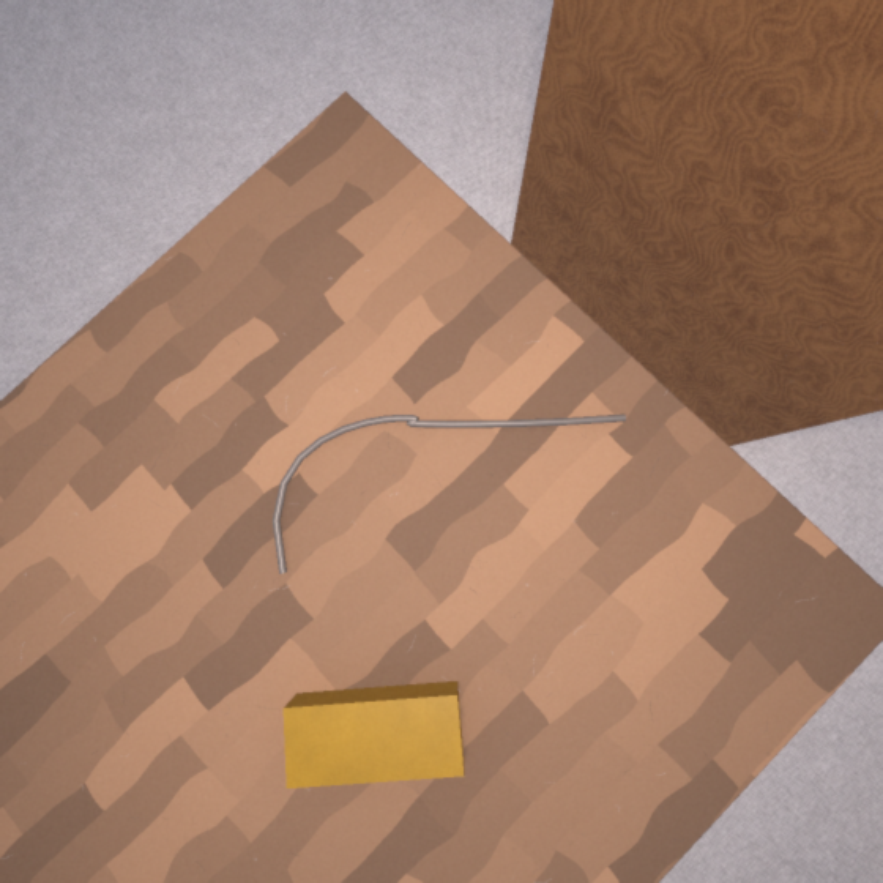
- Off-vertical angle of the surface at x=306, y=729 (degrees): 90°
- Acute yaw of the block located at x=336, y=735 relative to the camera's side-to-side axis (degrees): 5°
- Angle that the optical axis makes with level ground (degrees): 82°
